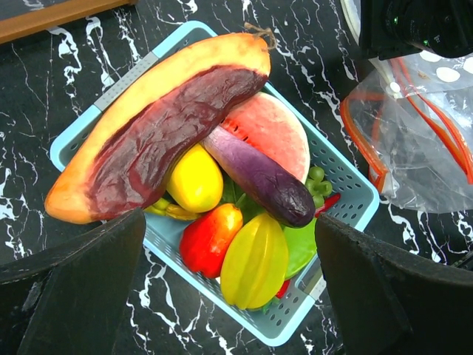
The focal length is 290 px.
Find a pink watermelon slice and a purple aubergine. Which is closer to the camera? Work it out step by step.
Pink watermelon slice: pixel (261, 121), depth: about 30.7 cm
Purple aubergine: pixel (260, 177), depth: about 26.4 cm
Comparison: 26.4 < 30.7
Closer: purple aubergine
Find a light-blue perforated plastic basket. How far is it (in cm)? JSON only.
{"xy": [273, 327], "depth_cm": 29.8}
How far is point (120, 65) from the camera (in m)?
0.365
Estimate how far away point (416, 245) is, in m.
0.435
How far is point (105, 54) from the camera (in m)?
0.362
